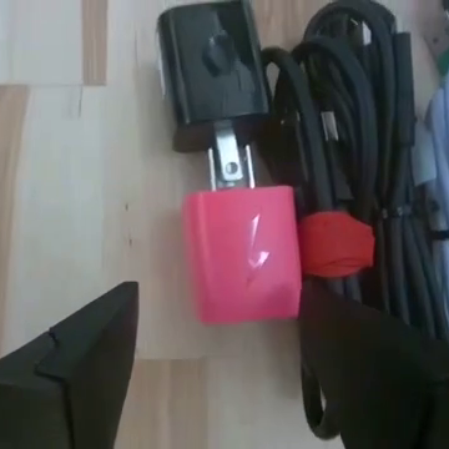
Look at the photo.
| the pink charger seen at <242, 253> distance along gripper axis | 9 mm |
